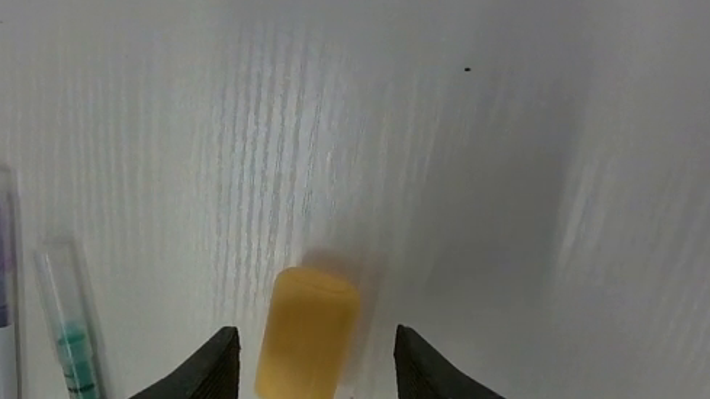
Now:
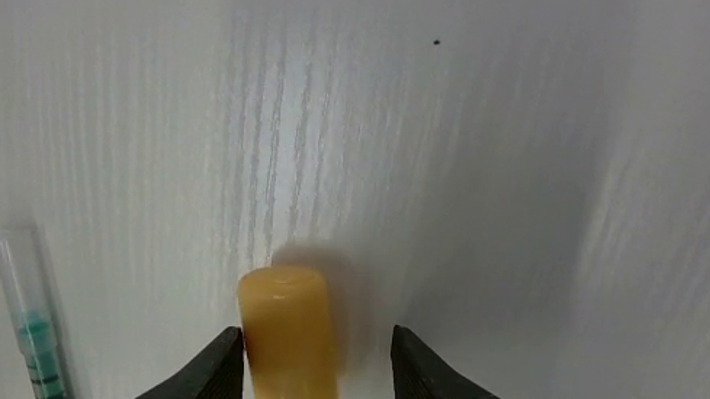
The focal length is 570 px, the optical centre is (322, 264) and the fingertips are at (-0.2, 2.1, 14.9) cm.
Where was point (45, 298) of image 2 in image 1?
[82, 309]
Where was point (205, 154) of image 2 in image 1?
[223, 161]
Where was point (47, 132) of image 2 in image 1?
[86, 150]
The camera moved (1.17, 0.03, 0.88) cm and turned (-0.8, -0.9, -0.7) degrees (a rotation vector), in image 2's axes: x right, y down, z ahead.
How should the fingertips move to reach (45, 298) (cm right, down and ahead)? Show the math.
Match in image 1: (82, 309)
Lens distortion: small
Without the rotation = (82, 309) rotated by (0.8, 0.9, 0.7) degrees = (92, 298)
Parallax in x = 92 - 45 = 47 px
Pixels from centre = 92 - 322 = -230 px
Depth = (focal length · move right - pixels from centre · move ahead) / parallax = (570 · 1.17 - (-230) · 0.88) / 47 = (666.9 - (-202.4)) / 47 = 869.3 / 47 = 18.5 cm
Right of the camera = (x - centre x) · depth / focal length = (45 - 322) · 18.5 / 570 = -9.0 cm
Down from the camera = (y - centre y) · depth / focal length = (298 - 264) · 18.5 / 570 = 1.1 cm
Offset = (right, down, depth) - fingertips = (-9.0, 1.1, 18.5) - (-0.2, 2.1, 14.9) = (-8.8, -1.0, 3.6) cm
If I closed now, would that point be between the fingertips? no
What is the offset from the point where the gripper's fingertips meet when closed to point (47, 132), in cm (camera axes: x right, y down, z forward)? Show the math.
Match in image 1: (86, 150)
Lens distortion: small
Without the rotation = (86, 150) rotated by (0.8, 0.9, 0.7) degrees = (97, 140)
Parallax in x = 97 - 47 = 50 px
Pixels from centre = 97 - 322 = -225 px
Depth = (focal length · move right - pixels from centre · move ahead) / parallax = (570 · 1.17 - (-225) · 0.88) / 50 = (666.9 - (-198)) / 50 = 864.9 / 50 = 17.3 cm
Right of the camera = (x - centre x) · depth / focal length = (47 - 322) · 17.3 / 570 = -8.3 cm
Down from the camera = (y - centre y) · depth / focal length = (132 - 264) · 17.3 / 570 = -4.0 cm
Offset = (right, down, depth) - fingertips = (-8.3, -4.0, 17.3) - (-0.2, 2.1, 14.9) = (-8.1, -6.1, 2.4) cm
If I closed now, would that point be between the fingertips? no
